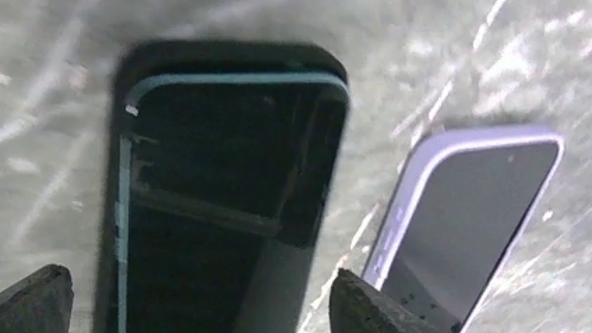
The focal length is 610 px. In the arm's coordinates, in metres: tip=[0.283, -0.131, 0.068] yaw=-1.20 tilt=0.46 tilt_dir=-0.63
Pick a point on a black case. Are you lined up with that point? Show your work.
Black case: pixel (231, 53)
Spot straight below the gripper: (147, 181)
Offset right in the image ≈ 0.029 m
Offset up in the image ≈ 0.034 m
Image right, in the arm's axes = (cos(yaw), sin(yaw)) = (cos(-1.20), sin(-1.20)) = (0.362, -0.932)
Image up, in the arm's axes = (-sin(yaw), cos(yaw)) = (0.932, 0.362)
Move = offset right * image right + offset up * image up = 0.029 * (0.362, -0.932) + 0.034 * (0.932, 0.362) = (0.042, -0.015) m
Target = tip + move = (0.283, -0.131) + (0.042, -0.015) = (0.325, -0.146) m
Length of the move = sqrt(0.042^2 + (-0.015)^2) = 0.045 m
Lined up (within 0.02 m)? 0.045 >= 0.02, so no
